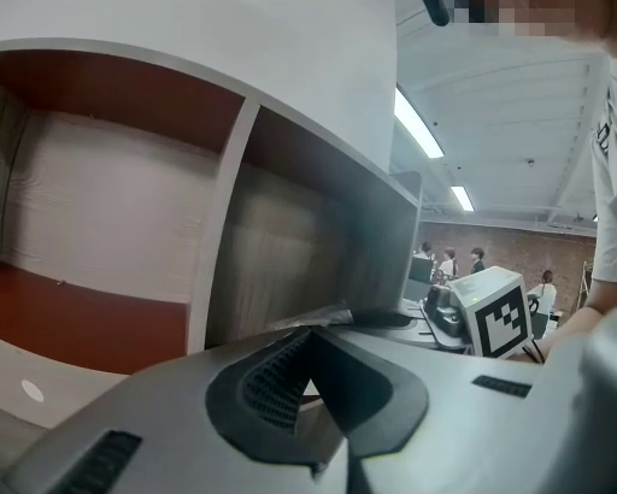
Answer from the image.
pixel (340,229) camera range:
34.2 centimeters
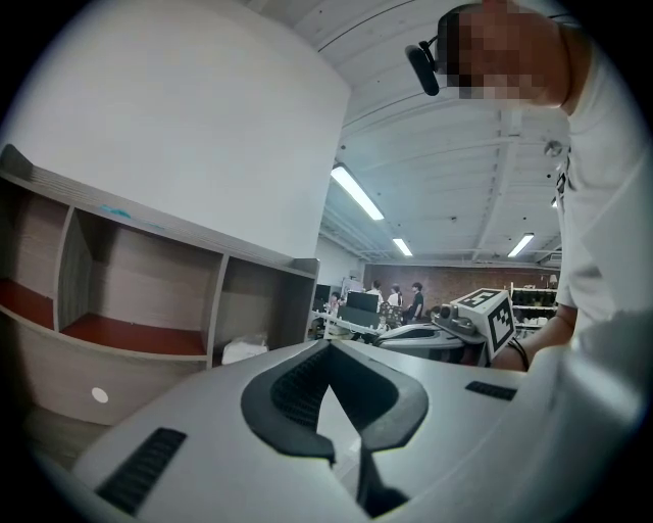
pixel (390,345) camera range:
16.1 centimeters
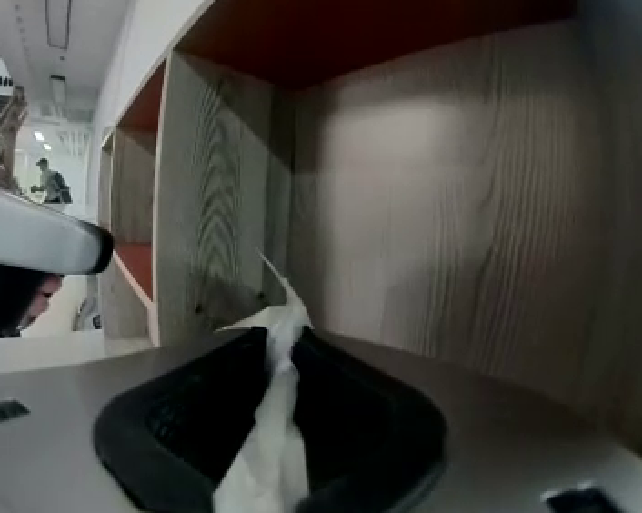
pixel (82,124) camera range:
369.7 centimeters
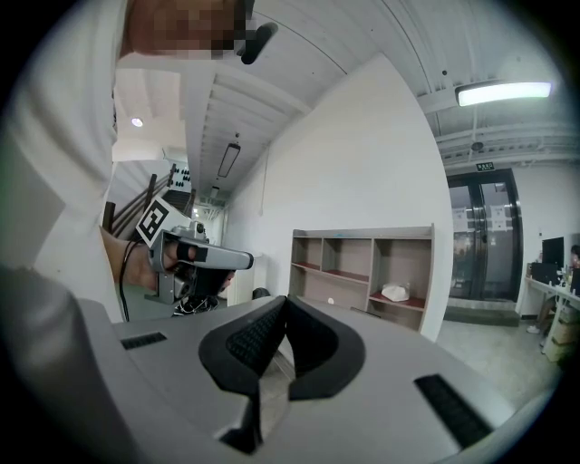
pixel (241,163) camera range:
283.1 centimeters
